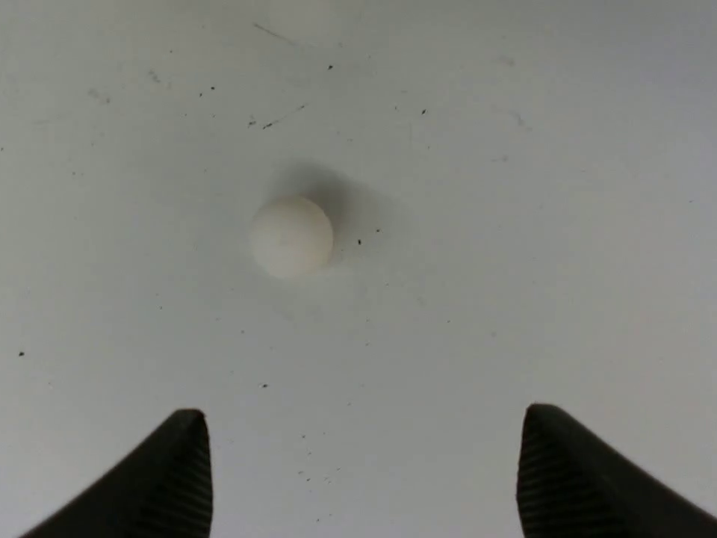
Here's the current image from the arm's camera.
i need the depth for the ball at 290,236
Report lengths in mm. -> 342 mm
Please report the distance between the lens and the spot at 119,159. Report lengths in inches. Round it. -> 14 in
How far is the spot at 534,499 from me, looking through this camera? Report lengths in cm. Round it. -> 11 cm
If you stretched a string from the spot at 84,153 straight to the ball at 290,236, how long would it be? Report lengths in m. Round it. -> 0.11 m
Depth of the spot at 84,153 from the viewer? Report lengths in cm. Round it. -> 34 cm
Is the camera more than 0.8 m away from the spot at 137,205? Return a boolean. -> false
